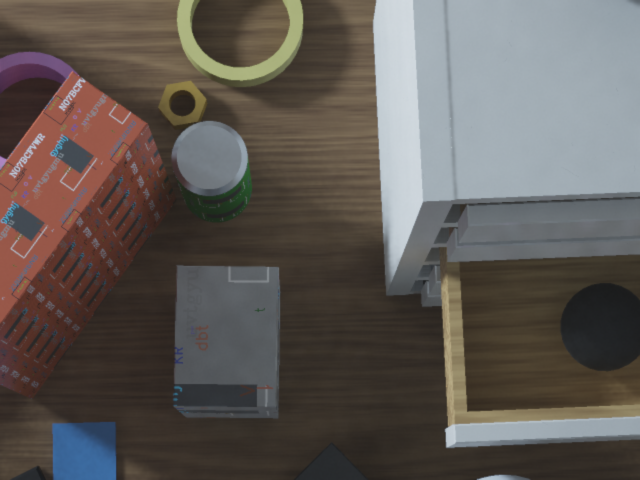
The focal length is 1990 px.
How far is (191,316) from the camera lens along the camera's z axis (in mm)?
1352

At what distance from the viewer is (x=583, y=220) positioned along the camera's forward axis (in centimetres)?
107.9

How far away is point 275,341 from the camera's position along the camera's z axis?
1351 millimetres

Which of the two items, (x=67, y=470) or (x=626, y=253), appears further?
(x=67, y=470)

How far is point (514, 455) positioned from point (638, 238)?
1.200 ft

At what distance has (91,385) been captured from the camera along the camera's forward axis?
1.495 meters

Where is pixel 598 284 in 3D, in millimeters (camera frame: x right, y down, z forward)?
(178, 29, 1278)

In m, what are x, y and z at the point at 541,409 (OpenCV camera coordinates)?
(0.139, 0.106, 1.250)

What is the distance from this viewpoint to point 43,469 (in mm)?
1486

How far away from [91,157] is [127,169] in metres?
0.043

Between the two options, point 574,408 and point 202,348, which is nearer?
point 574,408

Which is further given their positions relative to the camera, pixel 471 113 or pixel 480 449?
pixel 480 449

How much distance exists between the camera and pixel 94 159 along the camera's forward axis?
4.003ft

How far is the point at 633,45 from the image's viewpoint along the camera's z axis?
107.3cm

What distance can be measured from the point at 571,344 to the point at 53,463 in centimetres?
42.8

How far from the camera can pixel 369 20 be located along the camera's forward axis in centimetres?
153.6

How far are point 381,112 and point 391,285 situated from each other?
129 millimetres
